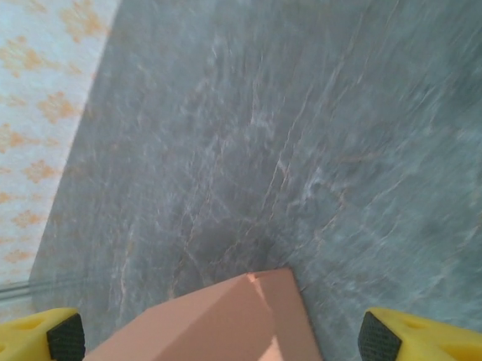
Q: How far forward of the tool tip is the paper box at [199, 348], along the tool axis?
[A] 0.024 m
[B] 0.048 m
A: [B] 0.048 m
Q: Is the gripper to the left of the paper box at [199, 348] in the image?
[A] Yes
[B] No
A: [B] No
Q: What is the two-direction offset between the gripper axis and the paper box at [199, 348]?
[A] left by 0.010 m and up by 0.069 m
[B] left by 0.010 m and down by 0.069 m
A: [B] left by 0.010 m and down by 0.069 m
